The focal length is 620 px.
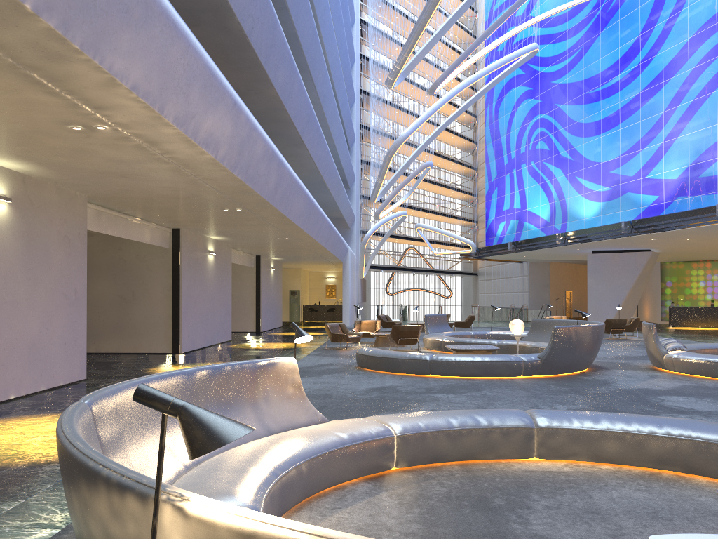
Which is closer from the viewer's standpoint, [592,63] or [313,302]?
[592,63]

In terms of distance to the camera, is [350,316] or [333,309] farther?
[333,309]

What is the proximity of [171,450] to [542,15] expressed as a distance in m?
25.4

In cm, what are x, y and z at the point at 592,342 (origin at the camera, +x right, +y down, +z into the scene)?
(467, 104, 1241)

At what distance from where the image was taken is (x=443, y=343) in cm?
1713

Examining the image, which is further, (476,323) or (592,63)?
(476,323)

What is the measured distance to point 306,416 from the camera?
5.48 metres

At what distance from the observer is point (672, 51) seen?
25.7 m

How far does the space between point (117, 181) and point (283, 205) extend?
14.2 feet

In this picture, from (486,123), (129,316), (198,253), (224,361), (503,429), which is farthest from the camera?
(486,123)

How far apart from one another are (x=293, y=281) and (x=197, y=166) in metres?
31.3

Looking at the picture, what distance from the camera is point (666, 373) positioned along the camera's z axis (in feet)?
40.9

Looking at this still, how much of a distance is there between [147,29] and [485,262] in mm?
54345

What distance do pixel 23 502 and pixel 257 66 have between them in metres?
11.5

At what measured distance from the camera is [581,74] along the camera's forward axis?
31.8 m

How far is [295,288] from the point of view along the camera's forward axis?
40.4m

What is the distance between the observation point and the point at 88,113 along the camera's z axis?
256 inches

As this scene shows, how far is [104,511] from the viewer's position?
1.92 m

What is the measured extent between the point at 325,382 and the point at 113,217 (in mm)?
6213

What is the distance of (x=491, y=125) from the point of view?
41561 mm

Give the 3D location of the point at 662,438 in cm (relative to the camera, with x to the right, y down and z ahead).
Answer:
(259, 127, 531)

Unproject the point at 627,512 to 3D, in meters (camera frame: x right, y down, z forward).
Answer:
(1.89, 1.57, 4.39)

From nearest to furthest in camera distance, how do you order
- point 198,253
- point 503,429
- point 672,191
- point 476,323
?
point 503,429
point 198,253
point 672,191
point 476,323
